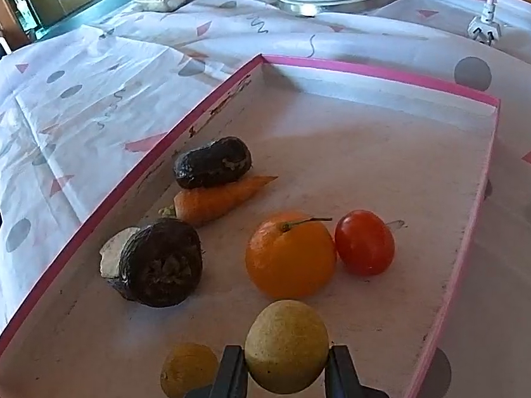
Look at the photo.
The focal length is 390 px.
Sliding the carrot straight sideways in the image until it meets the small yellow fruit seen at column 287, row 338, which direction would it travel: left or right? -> right
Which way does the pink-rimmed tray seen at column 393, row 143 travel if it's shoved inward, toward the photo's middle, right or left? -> left
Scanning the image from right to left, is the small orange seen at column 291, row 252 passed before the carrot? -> yes
